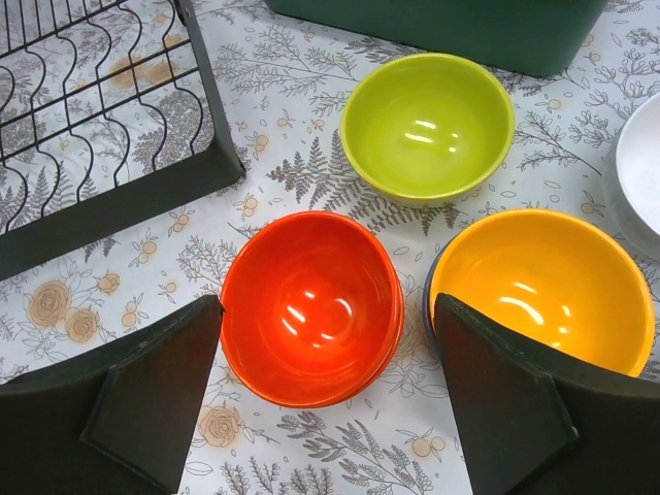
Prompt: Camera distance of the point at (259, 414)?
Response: approximately 28.4 centimeters

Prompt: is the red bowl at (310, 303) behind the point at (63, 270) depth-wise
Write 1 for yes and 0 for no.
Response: 0

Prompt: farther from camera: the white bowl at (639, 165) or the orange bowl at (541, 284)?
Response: the white bowl

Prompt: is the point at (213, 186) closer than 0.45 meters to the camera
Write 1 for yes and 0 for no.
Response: 1

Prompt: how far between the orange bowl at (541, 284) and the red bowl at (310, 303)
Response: approximately 14.5 centimeters

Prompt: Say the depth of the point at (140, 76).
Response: approximately 40.1 centimeters

